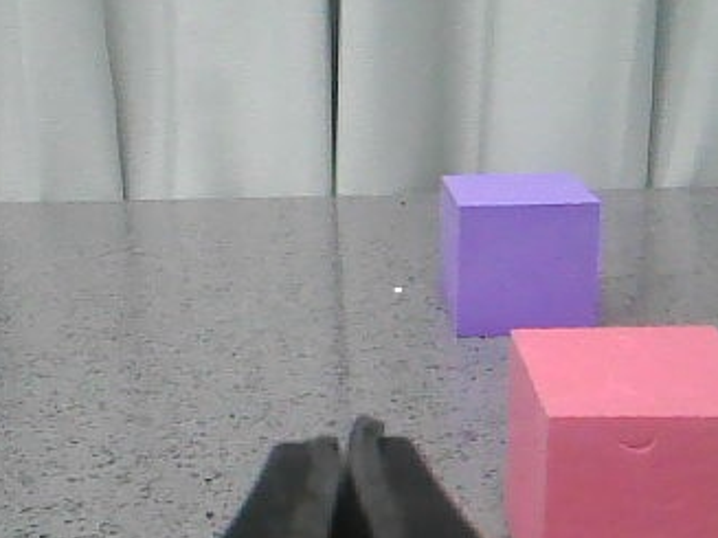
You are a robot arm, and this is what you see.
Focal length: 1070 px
Input: How far away from the viewer does point (253,378) sit?
Output: Approx. 43.5cm
Input: how far is point (372,84) from point (334,411) in real life
Output: Approx. 35.1cm
Input: Estimate how far from the lens point (427,486) is.
Output: Approx. 10.5cm
Input: Less than 30cm between the lens and point (536,75)?
Output: Nope
Input: What's the distance to point (334,411) from the camera position?
Output: Approx. 40.4cm
Input: I'm trying to tell which is farther from the camera, point (372,84) or point (178,532).
Output: Point (372,84)
Input: Checking: how far is point (576,249) from my camera right now?
Output: Approx. 46.3cm
